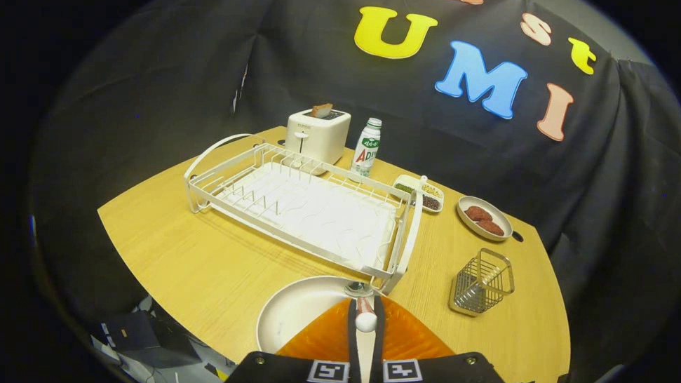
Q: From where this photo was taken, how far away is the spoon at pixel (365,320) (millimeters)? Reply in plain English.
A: The depth of the spoon at pixel (365,320) is 107mm.
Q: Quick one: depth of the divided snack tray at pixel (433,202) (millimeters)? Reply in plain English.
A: Relative to the camera, the divided snack tray at pixel (433,202) sits at a depth of 604mm.
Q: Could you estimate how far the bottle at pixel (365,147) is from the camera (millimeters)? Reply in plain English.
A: Looking through the camera, the bottle at pixel (365,147) is about 557mm away.
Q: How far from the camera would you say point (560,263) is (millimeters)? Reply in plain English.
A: Seen from the camera, point (560,263) lies at a depth of 646mm.
